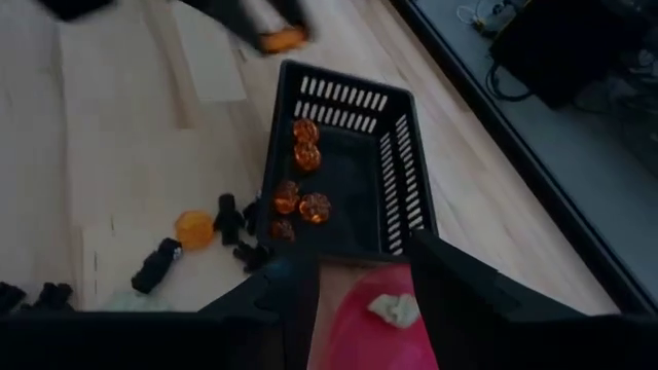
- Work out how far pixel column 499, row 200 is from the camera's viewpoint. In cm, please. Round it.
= 32
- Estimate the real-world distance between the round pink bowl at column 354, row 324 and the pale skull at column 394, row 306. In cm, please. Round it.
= 3
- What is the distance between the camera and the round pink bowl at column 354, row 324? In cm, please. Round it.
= 21
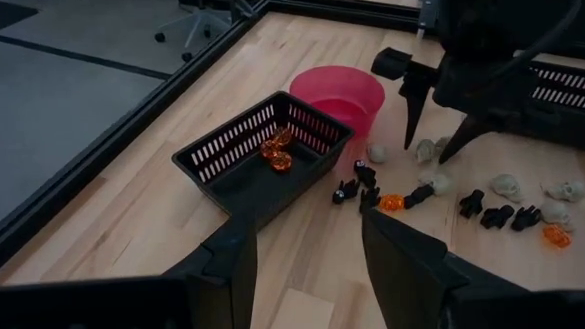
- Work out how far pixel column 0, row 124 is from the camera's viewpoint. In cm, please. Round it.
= 170
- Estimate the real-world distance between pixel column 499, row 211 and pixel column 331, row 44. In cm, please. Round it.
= 39
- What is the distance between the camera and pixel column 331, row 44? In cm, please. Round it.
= 57
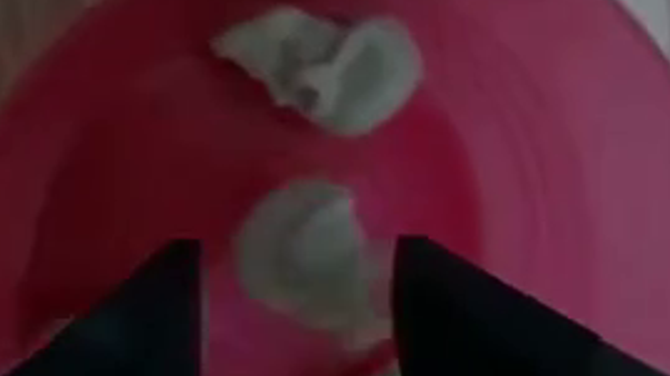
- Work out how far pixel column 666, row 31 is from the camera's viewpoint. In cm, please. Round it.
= 18
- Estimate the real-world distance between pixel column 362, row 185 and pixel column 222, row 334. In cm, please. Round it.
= 4
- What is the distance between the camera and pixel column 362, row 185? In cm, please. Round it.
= 15
